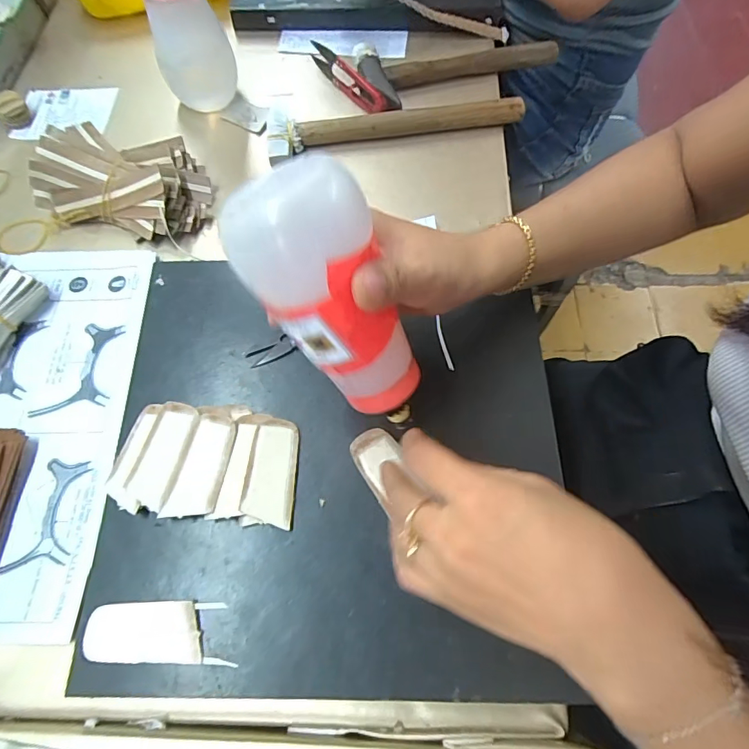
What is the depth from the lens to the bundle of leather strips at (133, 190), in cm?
40.7
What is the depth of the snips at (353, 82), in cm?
47.2
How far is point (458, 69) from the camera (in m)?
0.473
